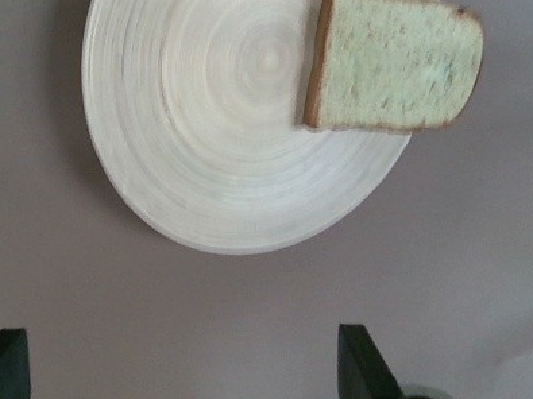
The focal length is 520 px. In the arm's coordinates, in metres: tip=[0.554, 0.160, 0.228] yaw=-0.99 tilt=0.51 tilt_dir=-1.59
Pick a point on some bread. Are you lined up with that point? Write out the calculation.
Bread: at (396, 58)
Spot straight below the gripper: (60, 122)
Error right in the image ≈ 0.259 m
Error up in the image ≈ 0.025 m
Image right, in the arm's axes = (cos(yaw), sin(yaw)) = (cos(-0.99), sin(-0.99)) = (0.549, -0.836)
Image up, in the arm's axes = (-sin(yaw), cos(yaw)) = (0.836, 0.549)
Move = error right * image right + error up * image up = 0.259 * (0.549, -0.836) + 0.025 * (0.836, 0.549) = (0.163, -0.203) m
New position = tip + move = (0.554, 0.160) + (0.163, -0.203) = (0.717, -0.043) m
Distance to move = sqrt(0.163^2 + (-0.203)^2) = 0.260 m
Lined up (within 0.02 m)? 0.260 >= 0.02, so no
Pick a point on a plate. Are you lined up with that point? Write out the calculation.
Plate: at (201, 26)
Spot straight below the gripper: (60, 122)
Error right in the image ≈ 0.104 m
Error up in the image ≈ 0.058 m
Image right, in the arm's axes = (cos(yaw), sin(yaw)) = (cos(-0.99), sin(-0.99)) = (0.549, -0.836)
Image up, in the arm's axes = (-sin(yaw), cos(yaw)) = (0.836, 0.549)
Move = error right * image right + error up * image up = 0.104 * (0.549, -0.836) + 0.058 * (0.836, 0.549) = (0.106, -0.055) m
New position = tip + move = (0.554, 0.160) + (0.106, -0.055) = (0.660, 0.105) m
Distance to move = sqrt(0.106^2 + (-0.055)^2) = 0.119 m
Lined up (within 0.02 m)? 0.119 >= 0.02, so no
